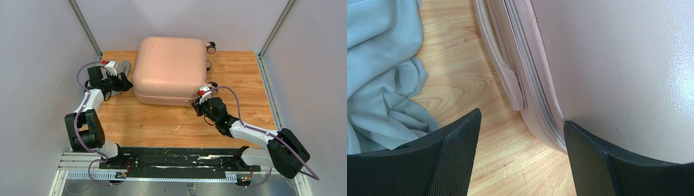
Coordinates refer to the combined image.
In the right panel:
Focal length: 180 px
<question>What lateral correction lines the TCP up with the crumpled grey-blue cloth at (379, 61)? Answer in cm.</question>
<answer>Around 15.3 cm left.</answer>
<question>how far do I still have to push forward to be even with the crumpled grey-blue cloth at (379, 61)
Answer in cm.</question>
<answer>Approx. 6.5 cm.</answer>
